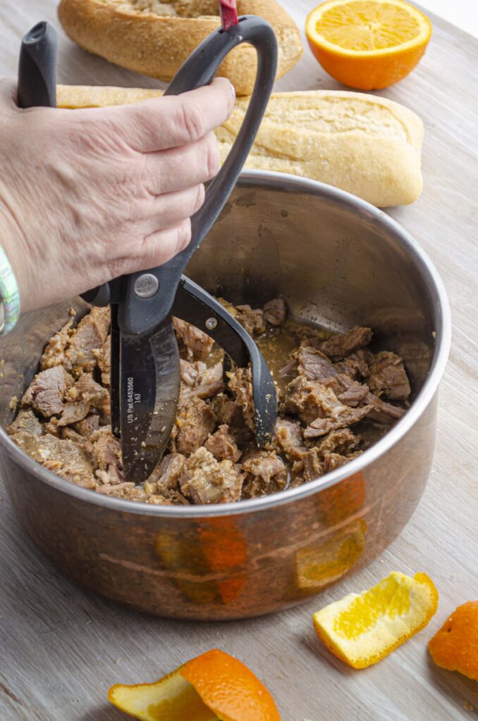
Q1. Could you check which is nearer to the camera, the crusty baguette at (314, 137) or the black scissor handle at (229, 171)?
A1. the black scissor handle

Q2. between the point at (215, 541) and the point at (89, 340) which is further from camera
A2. the point at (89, 340)

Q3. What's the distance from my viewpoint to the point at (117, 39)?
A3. 79.6 cm

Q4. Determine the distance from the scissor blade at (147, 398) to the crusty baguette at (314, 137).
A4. 23.4 cm

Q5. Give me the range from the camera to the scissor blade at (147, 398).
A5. 57.1 cm

